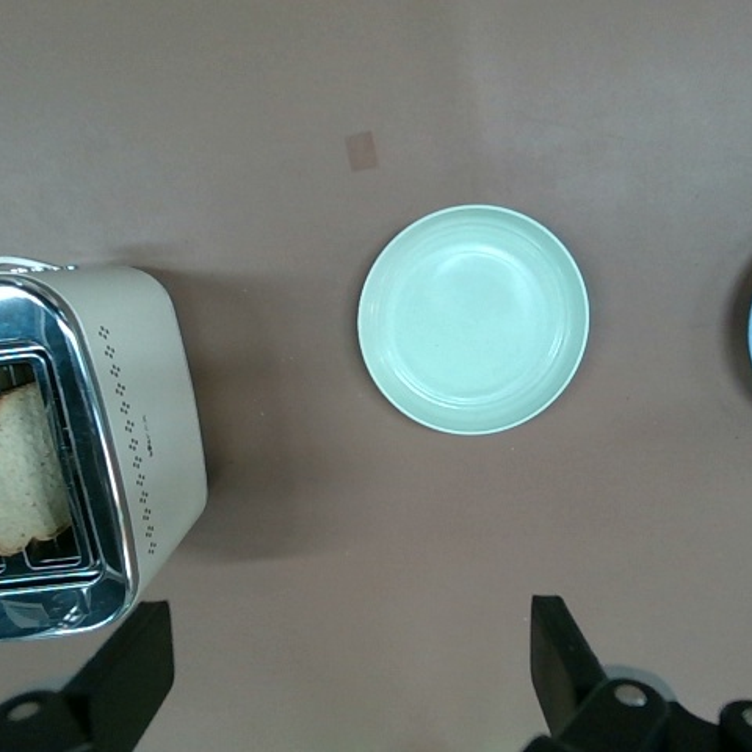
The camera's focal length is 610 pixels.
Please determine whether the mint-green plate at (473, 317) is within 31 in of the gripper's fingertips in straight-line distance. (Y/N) Y
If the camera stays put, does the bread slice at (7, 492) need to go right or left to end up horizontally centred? right
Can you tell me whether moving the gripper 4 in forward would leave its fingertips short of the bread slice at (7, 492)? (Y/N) Y
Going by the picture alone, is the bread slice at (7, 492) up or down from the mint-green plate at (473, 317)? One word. down
